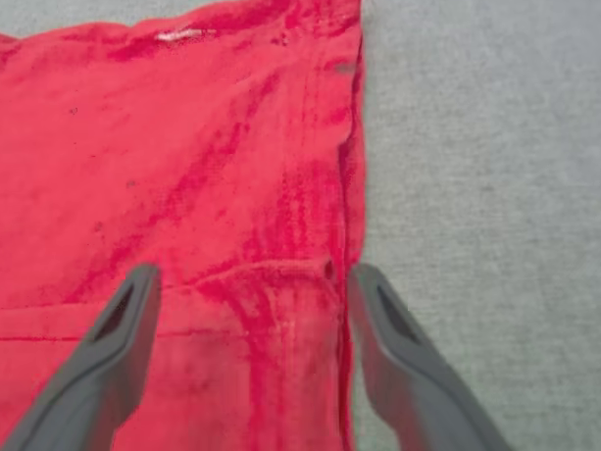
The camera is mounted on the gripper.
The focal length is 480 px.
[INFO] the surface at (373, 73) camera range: 8 in
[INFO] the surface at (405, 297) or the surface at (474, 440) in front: the surface at (474, 440)
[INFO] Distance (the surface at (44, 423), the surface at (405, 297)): 4 in
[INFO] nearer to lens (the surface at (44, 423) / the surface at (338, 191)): the surface at (44, 423)
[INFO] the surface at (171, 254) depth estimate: 6 in
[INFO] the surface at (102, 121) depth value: 7 in
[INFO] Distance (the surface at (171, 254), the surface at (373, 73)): 4 in
